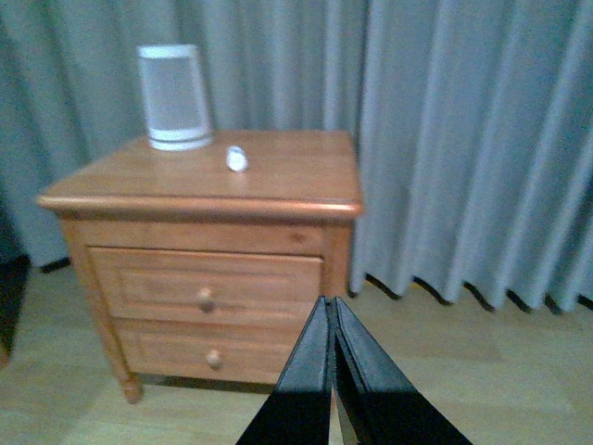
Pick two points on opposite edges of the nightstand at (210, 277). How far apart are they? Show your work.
Physical size ≈ 45.0 cm
Opposite edges: (194, 149), (224, 379)
Size in the image = √((224 - 194)² + (379 - 149)²) = 232 px
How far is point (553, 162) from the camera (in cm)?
83.8
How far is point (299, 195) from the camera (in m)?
0.53
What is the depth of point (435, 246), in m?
1.03
